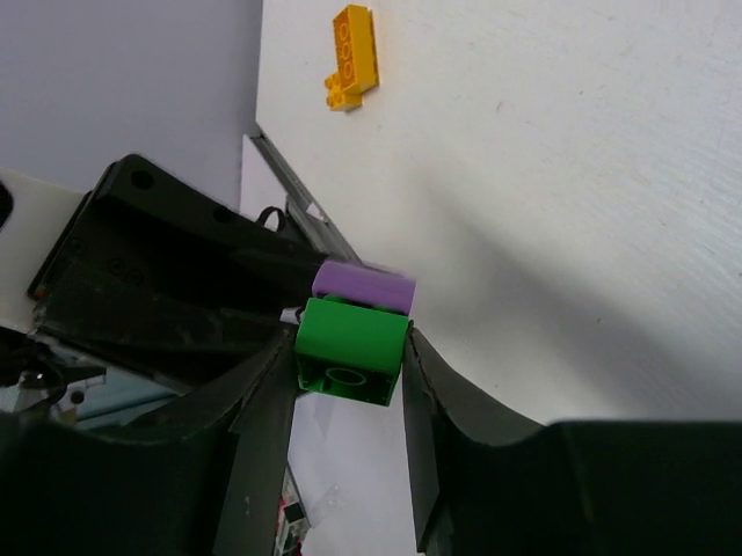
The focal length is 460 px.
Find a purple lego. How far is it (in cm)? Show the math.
Pixel: (366, 286)
Opposite edges: (315, 276), (412, 296)
Size in the image = sqrt((412 - 315)^2 + (296 - 276)^2) = 99 px
Real size: about 3.3 cm
Depth = focal length * real size / size in the image = 460 * 3.3 / 99 = 15.3 cm
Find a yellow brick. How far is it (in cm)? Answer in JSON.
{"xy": [354, 46], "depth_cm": 38.1}
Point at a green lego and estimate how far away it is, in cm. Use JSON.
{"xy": [349, 346], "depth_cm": 13.4}
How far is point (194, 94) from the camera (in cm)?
66.2
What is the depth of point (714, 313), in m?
0.200
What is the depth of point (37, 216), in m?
0.167
